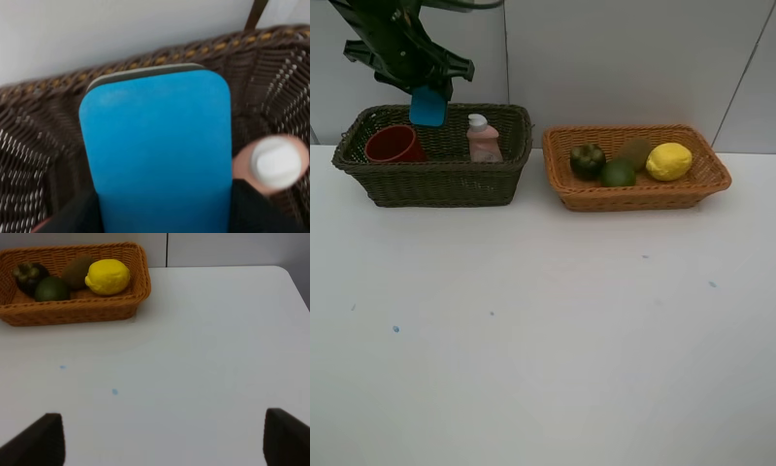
Measure the sideways offset of the light orange basket near (72,311) from the jaws. Give it in centimeters. Round it. Format: JSON Use signs: + is right. -> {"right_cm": -14}
